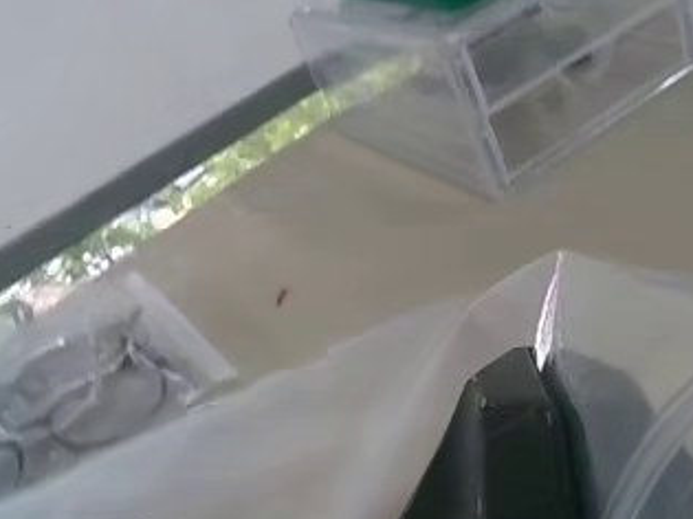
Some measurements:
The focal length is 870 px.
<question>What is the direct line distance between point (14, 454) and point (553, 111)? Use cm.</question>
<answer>30.5 cm.</answer>
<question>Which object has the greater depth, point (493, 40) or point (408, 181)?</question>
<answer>Point (408, 181).</answer>
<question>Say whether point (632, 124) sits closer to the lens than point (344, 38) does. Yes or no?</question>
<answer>Yes.</answer>
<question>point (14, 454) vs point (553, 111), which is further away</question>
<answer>Point (553, 111).</answer>
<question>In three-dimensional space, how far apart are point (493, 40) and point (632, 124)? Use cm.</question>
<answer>9.1 cm.</answer>
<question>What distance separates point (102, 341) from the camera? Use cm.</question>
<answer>42.7 cm.</answer>
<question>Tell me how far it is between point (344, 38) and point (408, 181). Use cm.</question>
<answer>10.5 cm.</answer>
